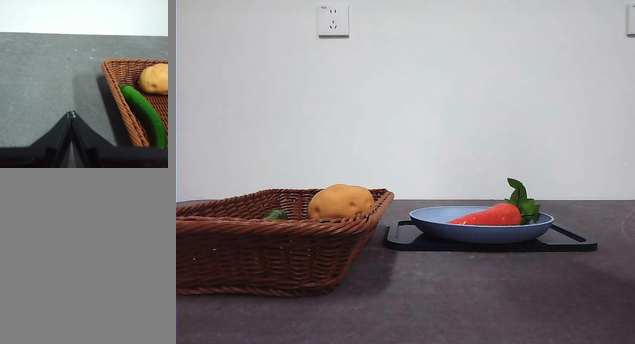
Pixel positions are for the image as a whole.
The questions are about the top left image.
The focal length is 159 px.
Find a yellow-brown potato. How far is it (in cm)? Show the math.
Position in the image: (160, 78)
Endpoints: (159, 63), (159, 93)
Apparent size = 93 − 63 = 30 px
True size ≈ 6.4 cm
Depth = focal length × true size / apparent size = 159 × 6.4 / 30 = 33.9 cm
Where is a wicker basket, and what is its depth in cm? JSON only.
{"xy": [114, 78], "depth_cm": 29.1}
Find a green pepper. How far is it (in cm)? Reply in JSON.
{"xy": [144, 112], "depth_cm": 26.2}
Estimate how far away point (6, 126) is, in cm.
27.0
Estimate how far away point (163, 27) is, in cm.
75.2
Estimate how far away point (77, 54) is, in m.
0.546
